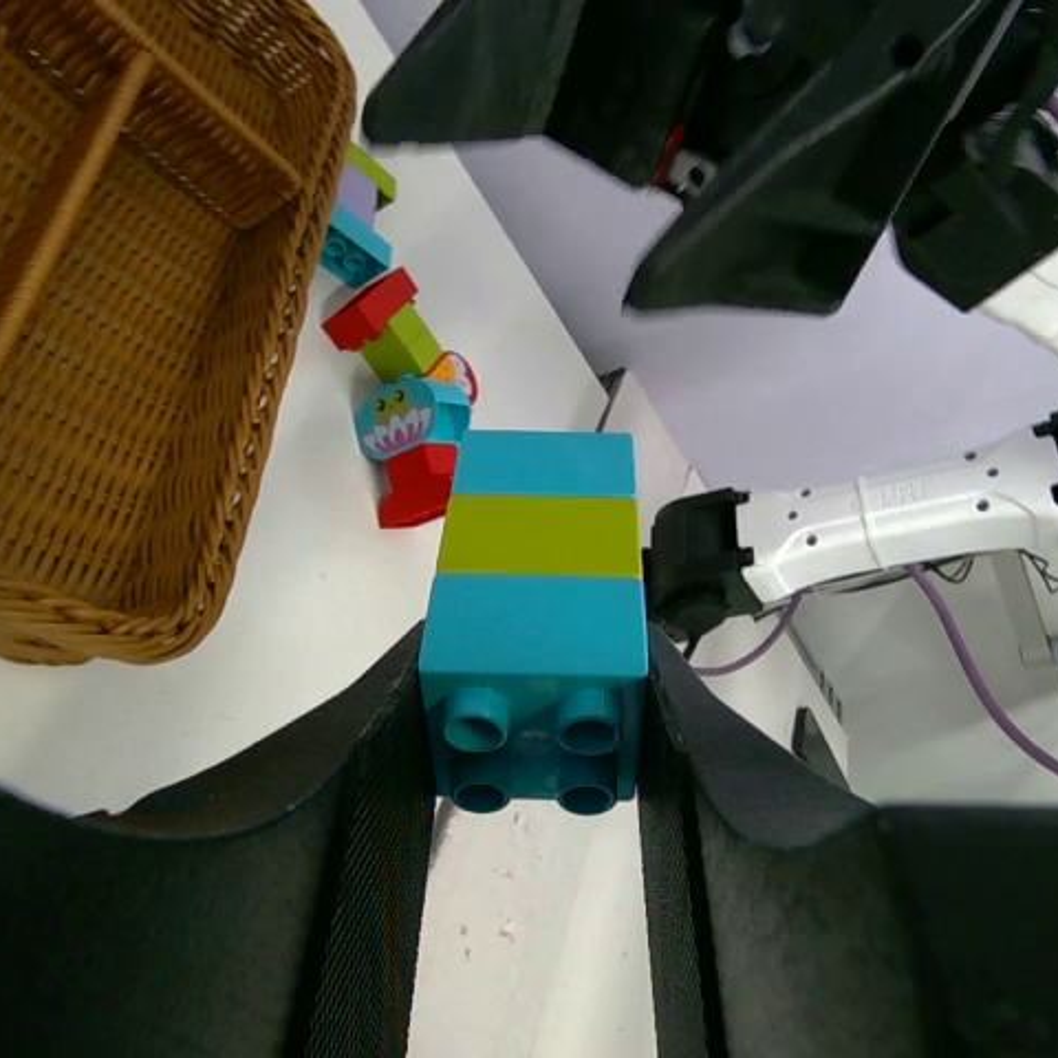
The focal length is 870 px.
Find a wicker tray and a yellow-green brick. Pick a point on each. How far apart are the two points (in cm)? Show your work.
Wicker tray: at (95, 265), depth ≈ 38.8 cm
Yellow-green brick: at (497, 534), depth ≈ 13.5 cm
Difference in the image plane ≈ 23.9 cm
Depth difference = 38.8 − 13.5 = 25.3 cm
Straight-line distance = √(difference in the image plane² + depth difference²) = √(23.9² + 25.3²) = 34.8 cm
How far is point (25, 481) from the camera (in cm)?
33.5
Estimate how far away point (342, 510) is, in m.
0.49
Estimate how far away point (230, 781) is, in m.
0.08
